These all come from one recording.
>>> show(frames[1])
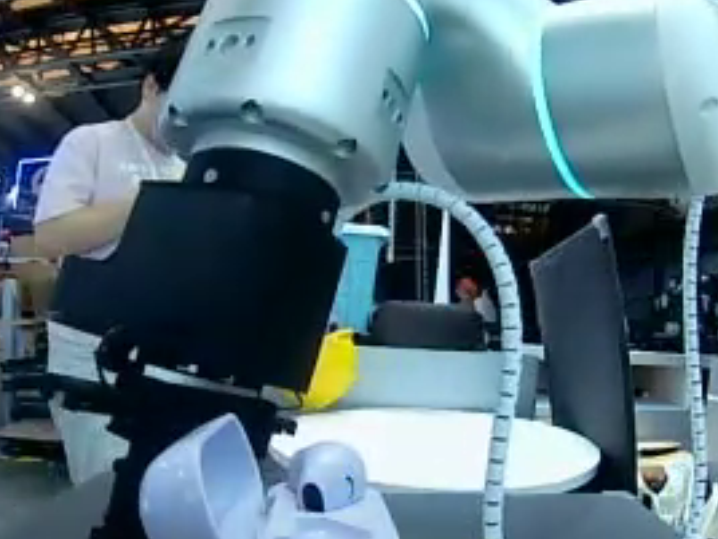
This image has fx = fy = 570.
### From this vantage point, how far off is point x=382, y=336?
About 1.42 m.

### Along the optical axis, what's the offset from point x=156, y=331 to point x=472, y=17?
About 0.05 m.

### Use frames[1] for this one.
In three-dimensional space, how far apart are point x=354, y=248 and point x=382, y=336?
About 0.24 m.

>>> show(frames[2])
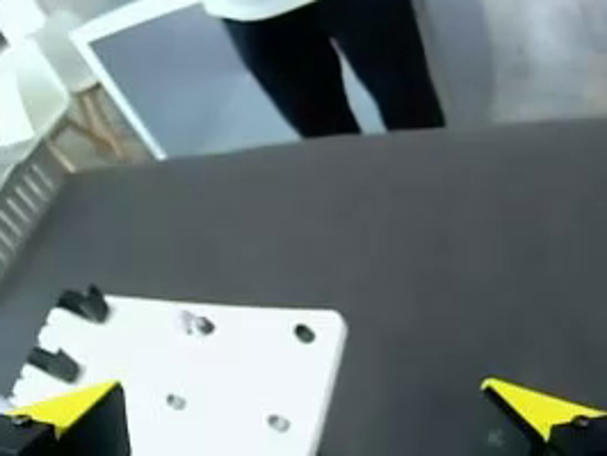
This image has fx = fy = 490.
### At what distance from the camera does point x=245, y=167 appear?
About 0.46 m.

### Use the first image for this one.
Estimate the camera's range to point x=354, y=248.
About 1.45 m.

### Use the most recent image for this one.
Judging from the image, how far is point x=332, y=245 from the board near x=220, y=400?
About 0.14 m.

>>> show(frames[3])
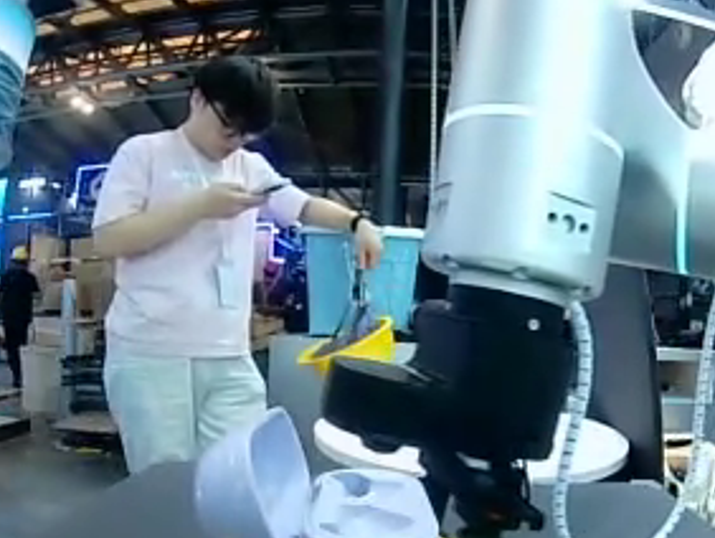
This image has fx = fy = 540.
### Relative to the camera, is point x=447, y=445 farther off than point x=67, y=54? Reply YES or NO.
NO.

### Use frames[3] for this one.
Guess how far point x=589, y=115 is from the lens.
About 0.23 m.

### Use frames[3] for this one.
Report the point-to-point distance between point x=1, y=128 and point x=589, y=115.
About 3.65 m.

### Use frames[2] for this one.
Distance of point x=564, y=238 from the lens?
About 0.27 m.

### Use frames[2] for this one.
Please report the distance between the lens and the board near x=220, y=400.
About 0.30 m.

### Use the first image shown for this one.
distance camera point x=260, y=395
About 0.18 m.

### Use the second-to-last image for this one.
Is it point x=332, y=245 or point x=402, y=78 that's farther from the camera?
Point x=402, y=78.

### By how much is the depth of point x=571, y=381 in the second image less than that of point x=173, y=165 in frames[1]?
0.99 m.

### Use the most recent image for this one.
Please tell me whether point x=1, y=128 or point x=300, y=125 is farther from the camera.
Point x=300, y=125.

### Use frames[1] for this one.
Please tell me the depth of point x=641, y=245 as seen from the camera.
About 5.61 m.

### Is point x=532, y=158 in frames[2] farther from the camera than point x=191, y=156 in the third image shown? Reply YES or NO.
NO.

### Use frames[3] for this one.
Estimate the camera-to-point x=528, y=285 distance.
About 0.23 m.

